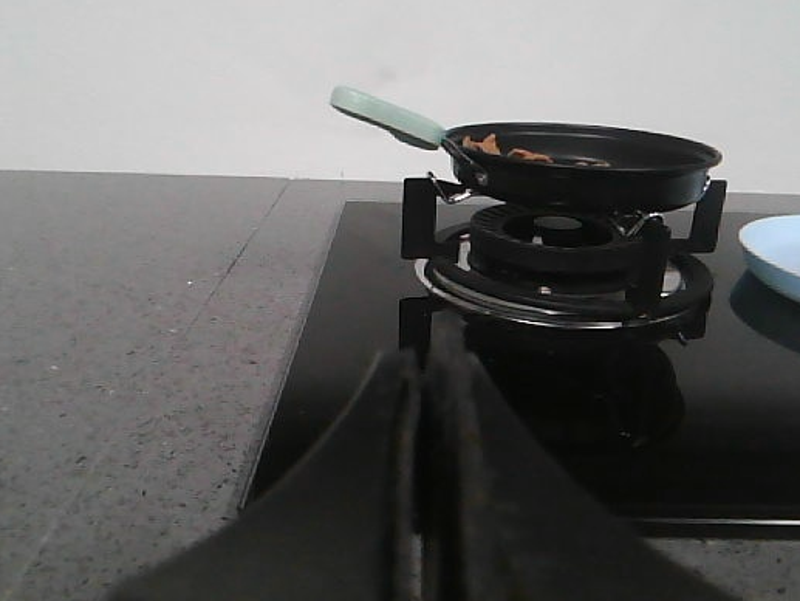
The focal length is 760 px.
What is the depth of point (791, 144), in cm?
74.4
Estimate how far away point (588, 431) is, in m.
0.307
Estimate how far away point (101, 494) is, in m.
0.265
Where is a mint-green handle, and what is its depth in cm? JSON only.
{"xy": [384, 116], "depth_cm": 38.4}
